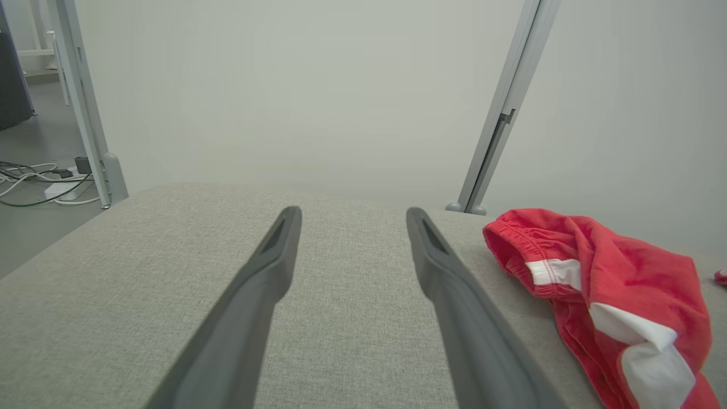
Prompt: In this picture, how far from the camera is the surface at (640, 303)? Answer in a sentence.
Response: The surface at (640, 303) appears at a camera distance of 17.6 cm.

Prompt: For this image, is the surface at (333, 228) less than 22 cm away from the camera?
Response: nope

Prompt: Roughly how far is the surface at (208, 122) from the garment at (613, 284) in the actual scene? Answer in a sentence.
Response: Going straight from the surface at (208, 122) to the garment at (613, 284) covers 79.9 cm.

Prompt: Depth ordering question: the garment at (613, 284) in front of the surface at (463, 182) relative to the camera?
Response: yep

